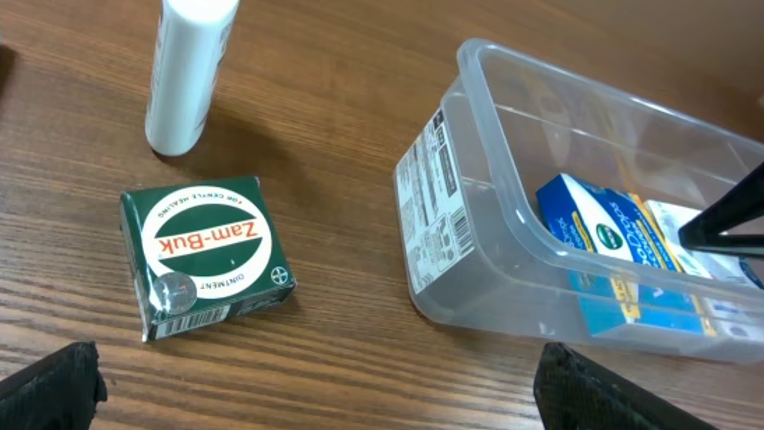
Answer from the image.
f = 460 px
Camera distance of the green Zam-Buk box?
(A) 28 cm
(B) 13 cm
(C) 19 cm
(C)
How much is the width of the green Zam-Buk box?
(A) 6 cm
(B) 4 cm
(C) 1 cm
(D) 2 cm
(A)
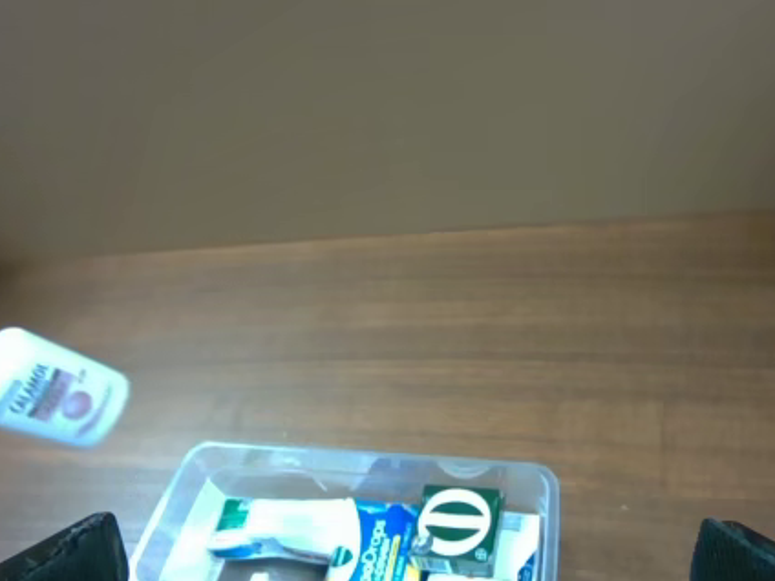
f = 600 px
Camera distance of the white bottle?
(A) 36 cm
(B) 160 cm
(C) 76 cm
(A)
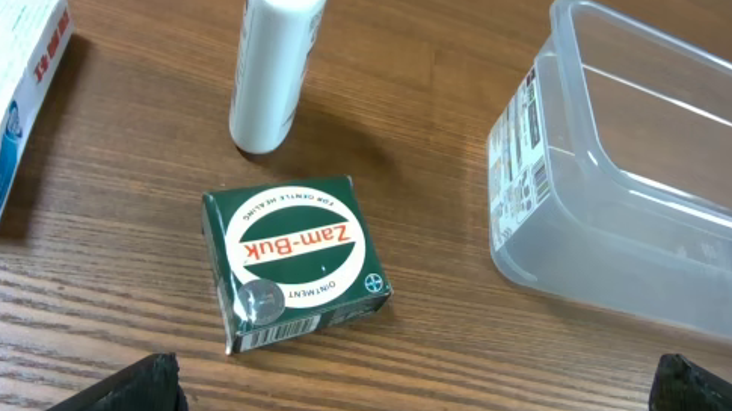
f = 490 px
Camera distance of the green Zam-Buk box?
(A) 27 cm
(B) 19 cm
(B)
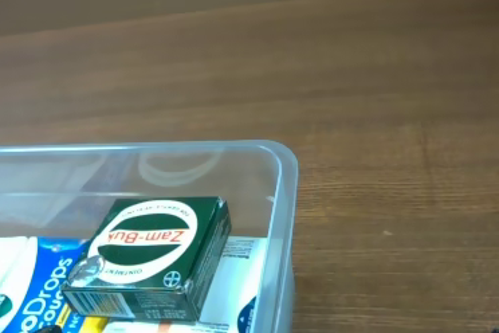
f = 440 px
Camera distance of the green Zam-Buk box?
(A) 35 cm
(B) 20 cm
(B)
